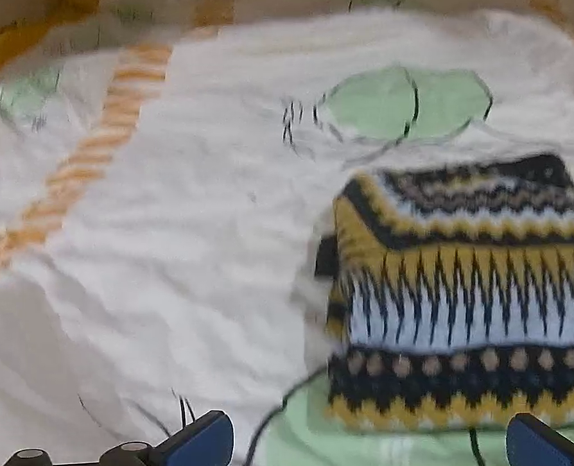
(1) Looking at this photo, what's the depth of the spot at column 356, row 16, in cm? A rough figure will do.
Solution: Its depth is about 81 cm.
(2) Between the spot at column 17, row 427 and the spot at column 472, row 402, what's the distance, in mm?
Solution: Roughly 238 mm.
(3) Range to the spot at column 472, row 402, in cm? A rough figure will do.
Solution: 23 cm from the camera.
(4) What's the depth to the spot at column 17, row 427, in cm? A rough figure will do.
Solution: Looks like 19 cm.
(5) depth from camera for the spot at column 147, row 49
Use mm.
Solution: 769 mm.
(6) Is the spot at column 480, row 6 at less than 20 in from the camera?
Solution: no
